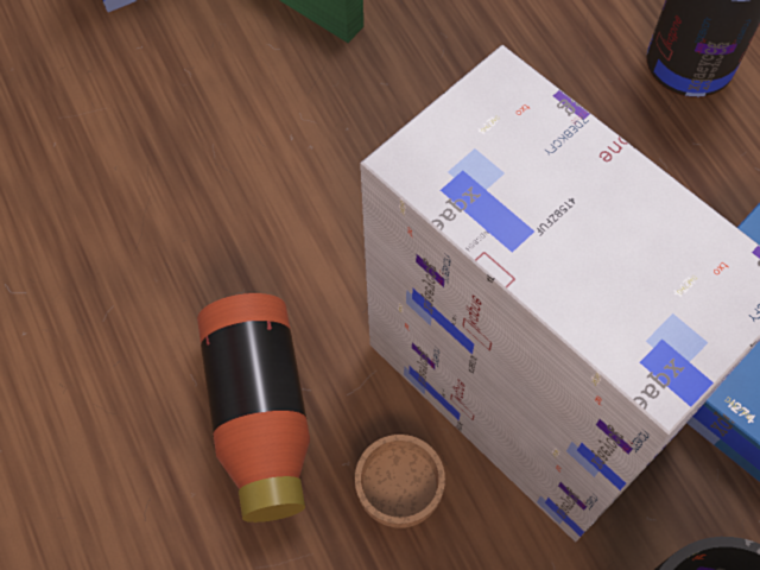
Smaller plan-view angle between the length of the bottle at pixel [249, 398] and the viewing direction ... 10°
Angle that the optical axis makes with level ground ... 65°
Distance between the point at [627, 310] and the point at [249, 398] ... 0.20 m
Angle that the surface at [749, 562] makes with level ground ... 89°
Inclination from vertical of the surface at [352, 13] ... 0°
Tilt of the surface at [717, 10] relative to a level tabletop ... 90°
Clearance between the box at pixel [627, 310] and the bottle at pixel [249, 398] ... 0.04 m
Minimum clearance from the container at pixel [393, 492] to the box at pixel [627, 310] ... 0.02 m
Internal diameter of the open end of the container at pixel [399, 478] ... 0.04 m
